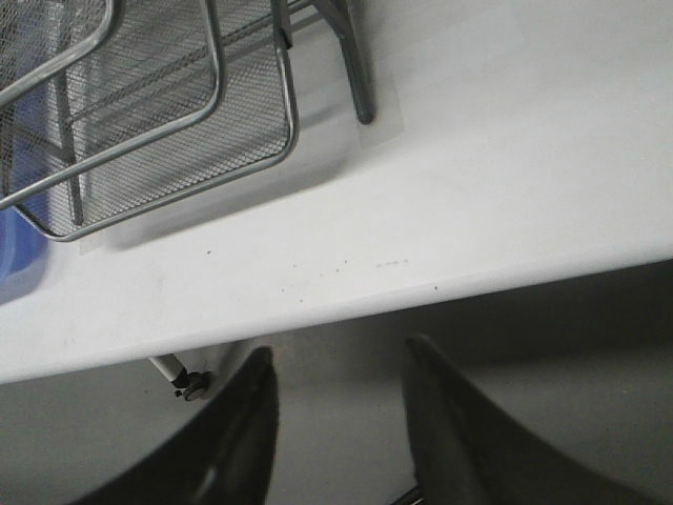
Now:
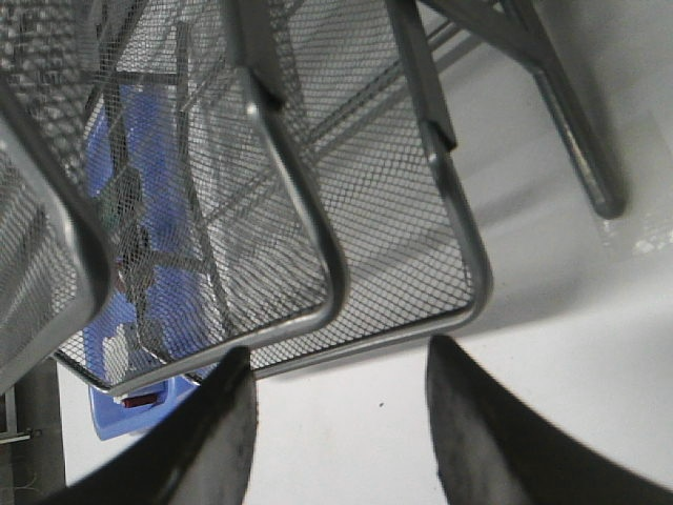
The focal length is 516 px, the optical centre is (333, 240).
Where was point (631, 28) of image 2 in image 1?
[390, 28]
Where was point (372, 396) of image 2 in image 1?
[202, 247]
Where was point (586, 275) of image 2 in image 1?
[349, 156]
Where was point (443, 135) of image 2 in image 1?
[285, 38]
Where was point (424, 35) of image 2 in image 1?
out of view
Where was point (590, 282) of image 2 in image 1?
[350, 160]
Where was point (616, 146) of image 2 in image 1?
[374, 88]
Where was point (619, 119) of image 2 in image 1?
[377, 74]
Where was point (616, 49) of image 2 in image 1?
[382, 37]
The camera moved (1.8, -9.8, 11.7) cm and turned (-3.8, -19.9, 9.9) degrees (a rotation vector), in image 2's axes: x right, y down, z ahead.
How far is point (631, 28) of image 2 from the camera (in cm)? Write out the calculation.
Match in image 1: (390, 28)
Lens distortion: small
With the camera's turn undone = (390, 28) rotated by (3.8, 19.9, -9.9) degrees = (543, -60)
Parallax in x = 543 - 631 = -88 px
Pixels from centre = 543 - 333 = 210 px
Depth = (focal length * move right - pixels from centre * move ahead) / parallax = (516 * 1.8 - 210 * 11.7) / (-88) = (928.8 - 2457) / (-88) = -1528.2 / (-88) = 17.4 cm
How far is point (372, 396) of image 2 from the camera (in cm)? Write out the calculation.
Match in image 1: (202, 247)
Lens distortion: small
With the camera's turn undone = (202, 247) rotated by (3.8, 19.9, -9.9) degrees = (383, 219)
Parallax in y = 219 - 396 = -177 px
Pixels from centre = 219 - 240 = -21 px
Depth = (focal length * move down - pixels from centre * move ahead) / parallax = (516 * (-9.8) - (-21) * 11.7) / (-177) = (-5056.8 - (-245.7)) / (-177) = -4811.1 / (-177) = 27.2 cm
